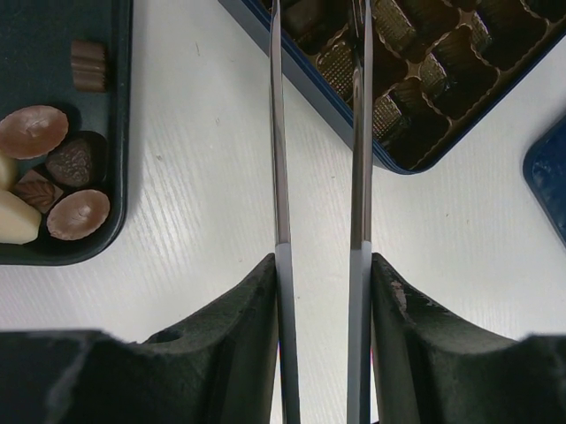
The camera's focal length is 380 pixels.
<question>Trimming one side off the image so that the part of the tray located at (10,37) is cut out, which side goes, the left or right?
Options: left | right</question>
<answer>left</answer>
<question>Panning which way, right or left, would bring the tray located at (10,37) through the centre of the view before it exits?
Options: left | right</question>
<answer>left</answer>
